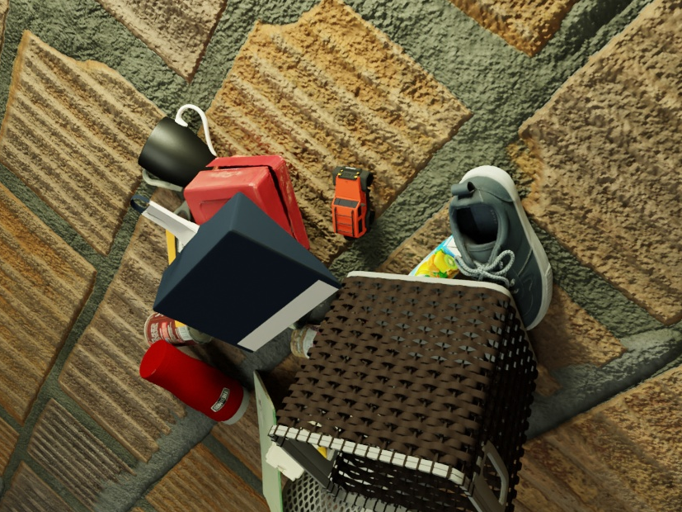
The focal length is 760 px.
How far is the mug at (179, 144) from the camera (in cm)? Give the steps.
Edge pixels: (144, 180), (206, 120)
Actual span parallel to the image plane ~ 12.7 cm
Apparent span = sqrt((206 - 144)**2 + (180 - 120)**2) = 86 px
Distance from the camera = focal length * actual span / apparent span = 760 * 12.7 / 86 = 112.2 cm
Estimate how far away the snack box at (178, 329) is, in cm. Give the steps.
Edge pixels: (144, 335), (211, 337)
Actual span parallel to the image plane ~ 12.1 cm
Apparent span = sqrt((211 - 144)**2 + (337 - 335)**2) = 67 px
Distance from the camera = focal length * actual span / apparent span = 760 * 12.1 / 67 = 137.3 cm
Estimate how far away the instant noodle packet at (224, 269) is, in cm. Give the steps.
Edge pixels: (277, 224), (192, 327)
Actual span parallel to the image plane ~ 20.7 cm
Apparent span = sqrt((277 - 192)**2 + (327 - 224)**2) = 134 px
Distance from the camera = focal length * actual span / apparent span = 760 * 20.7 / 134 = 117.4 cm
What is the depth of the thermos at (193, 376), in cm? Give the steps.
Edge pixels: (143, 355), (245, 411)
Actual span parallel to the image plane ~ 21.2 cm
Apparent span = sqrt((245 - 143)**2 + (411 - 355)**2) = 116 px
Distance from the camera = focal length * actual span / apparent span = 760 * 21.2 / 116 = 138.9 cm
